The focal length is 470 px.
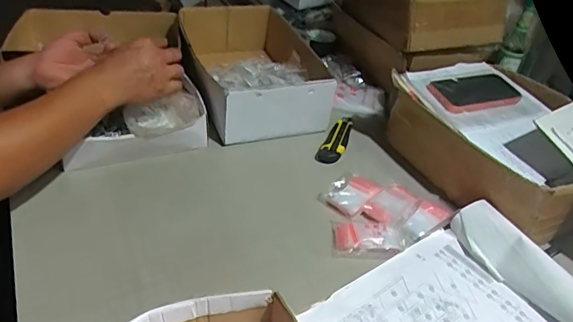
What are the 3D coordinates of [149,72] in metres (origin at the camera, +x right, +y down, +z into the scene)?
(-0.197, -0.128, 0.675)

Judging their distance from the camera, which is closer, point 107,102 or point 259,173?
point 107,102

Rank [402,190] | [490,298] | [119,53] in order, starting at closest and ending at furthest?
[490,298] → [119,53] → [402,190]

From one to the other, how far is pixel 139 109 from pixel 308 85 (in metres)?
0.269

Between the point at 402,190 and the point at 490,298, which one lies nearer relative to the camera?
the point at 490,298

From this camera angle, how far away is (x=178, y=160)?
758 millimetres

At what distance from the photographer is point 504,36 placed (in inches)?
37.37

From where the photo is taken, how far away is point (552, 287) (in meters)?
0.582

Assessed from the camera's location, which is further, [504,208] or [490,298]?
[504,208]

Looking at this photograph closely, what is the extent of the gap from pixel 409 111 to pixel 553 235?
283 millimetres

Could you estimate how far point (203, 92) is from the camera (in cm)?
79.7

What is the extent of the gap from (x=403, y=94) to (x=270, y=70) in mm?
258

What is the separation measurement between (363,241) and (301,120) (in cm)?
26.1

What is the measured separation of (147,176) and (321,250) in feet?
0.983

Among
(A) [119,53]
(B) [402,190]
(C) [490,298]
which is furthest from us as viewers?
(B) [402,190]

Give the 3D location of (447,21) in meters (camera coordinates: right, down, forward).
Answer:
(0.296, -0.256, 0.860)

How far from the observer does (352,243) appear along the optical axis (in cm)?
63.2

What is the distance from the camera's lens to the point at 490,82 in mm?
805

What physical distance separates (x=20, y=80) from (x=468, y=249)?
73.6 centimetres

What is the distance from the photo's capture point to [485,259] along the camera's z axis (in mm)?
631

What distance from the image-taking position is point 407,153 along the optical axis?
792 mm

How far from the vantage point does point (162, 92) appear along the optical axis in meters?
0.710

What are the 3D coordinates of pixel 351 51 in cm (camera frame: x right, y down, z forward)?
(14.0, -23.8, 101.3)
